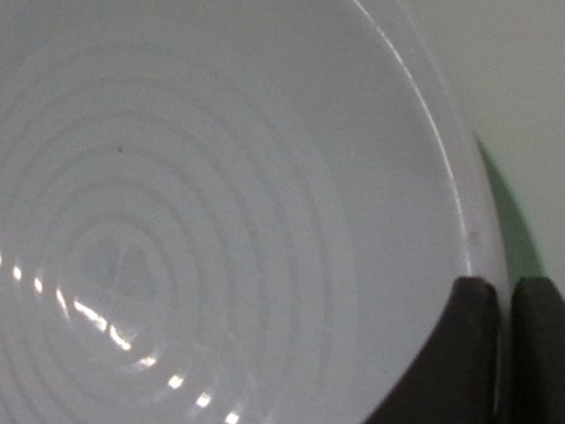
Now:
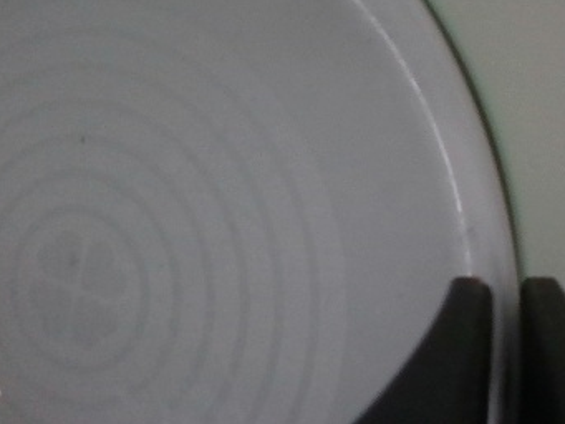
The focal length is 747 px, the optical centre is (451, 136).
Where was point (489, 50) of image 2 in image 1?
[530, 192]
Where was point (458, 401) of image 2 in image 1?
on the gripper
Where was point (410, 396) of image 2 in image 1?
on the gripper
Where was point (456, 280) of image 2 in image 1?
on the gripper
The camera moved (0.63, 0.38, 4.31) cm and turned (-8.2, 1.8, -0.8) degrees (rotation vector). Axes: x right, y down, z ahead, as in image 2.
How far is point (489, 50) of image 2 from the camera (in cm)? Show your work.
Same point in image 1: (530, 192)
Lens distortion: small
With the camera's turn undone = (530, 192) rotated by (8.2, -1.8, 0.8) degrees = (506, 86)
Disparity in y = 86 - 50 = 36 px
Pixels from centre = 86 - 136 = -50 px
Depth = (focal length * move down - pixels from centre * move ahead) / disparity = (747 * 0.38 - (-50) * 4.31) / 36 = (283.86 - (-215.5)) / 36 = 499.36 / 36 = 13.9 cm
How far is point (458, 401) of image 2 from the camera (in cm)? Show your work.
Same point in image 1: it moves with the camera, so can't triangulate
Depth by eye ≈ 8.0 cm
